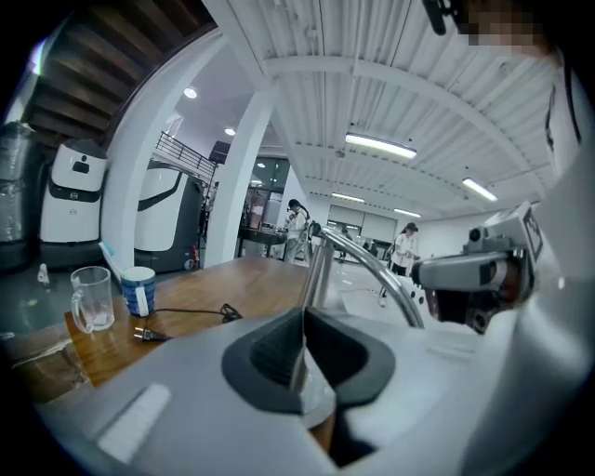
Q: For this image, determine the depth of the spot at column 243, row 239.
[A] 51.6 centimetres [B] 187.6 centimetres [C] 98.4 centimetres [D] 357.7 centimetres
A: B
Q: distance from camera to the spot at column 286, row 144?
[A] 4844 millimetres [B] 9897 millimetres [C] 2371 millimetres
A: C
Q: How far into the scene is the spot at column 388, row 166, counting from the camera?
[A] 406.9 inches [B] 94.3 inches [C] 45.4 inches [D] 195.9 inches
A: B
